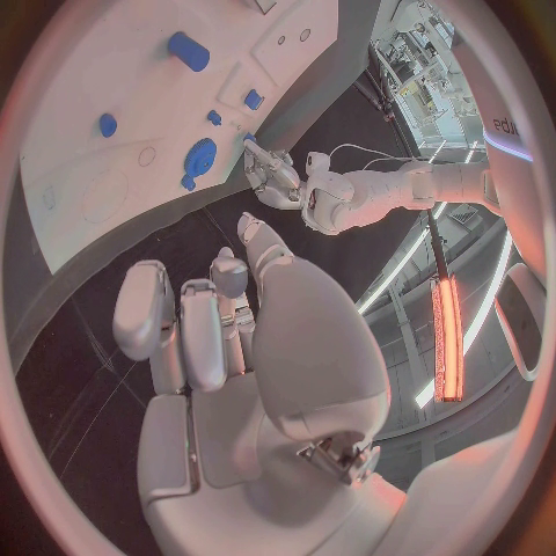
In terms of distance from the camera, does the point at (200, 217) exceed the point at (172, 152)? Answer: yep
Of the point at (218, 190) and the point at (176, 214), which lies nearer to the camera? Answer: Should be the point at (176, 214).
How far does the point at (200, 217) sit from the point at (283, 129)? Answer: Best guess: 63.4 cm.
closer to camera: the point at (195, 127) or the point at (393, 220)? Answer: The point at (195, 127) is closest.
Distance of the point at (283, 129) from the lens? Answer: It's roughly 40.5 cm from the lens.
How far from the point at (218, 190) is the point at (393, 220)? Answer: Straight line: 135.4 cm.
